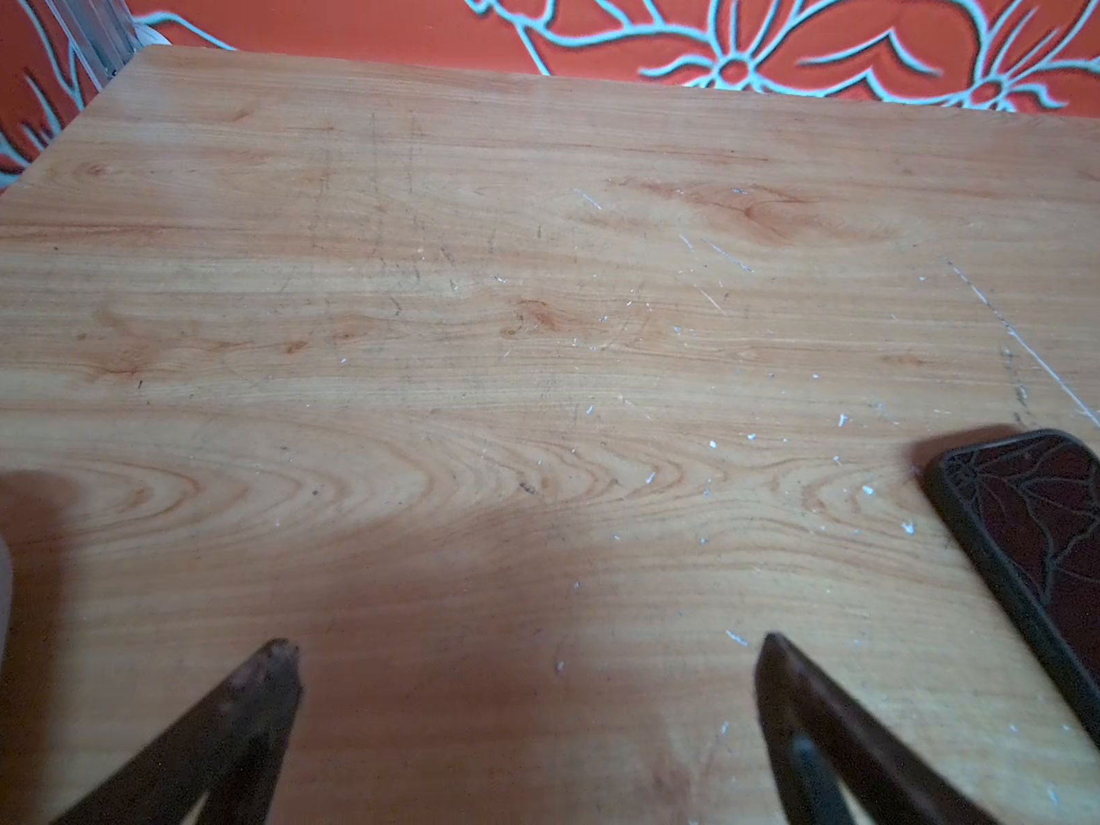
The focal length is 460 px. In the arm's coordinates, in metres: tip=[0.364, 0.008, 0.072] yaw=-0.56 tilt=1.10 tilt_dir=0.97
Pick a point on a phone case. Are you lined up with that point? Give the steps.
Phone case: pixel (1051, 642)
Going straight down, the gripper lands at: (505, 694)
Offset right in the image ≈ 0.184 m
Offset up in the image ≈ 0.013 m
Image right, in the arm's axes = (cos(yaw), sin(yaw)) = (cos(-0.56), sin(-0.56)) = (0.847, -0.531)
Image up, in the arm's axes = (-sin(yaw), cos(yaw)) = (0.531, 0.847)
Move = offset right × image right + offset up × image up = 0.184 × (0.847, -0.531) + 0.013 × (0.531, 0.847) = (0.163, -0.087) m
Target = tip + move = (0.364, 0.008) + (0.163, -0.087) = (0.527, -0.079) m
Length of the move = √(0.163² + (-0.087)²) = 0.185 m
Lined up (within 0.02 m)? 0.185 ≥ 0.02, so no
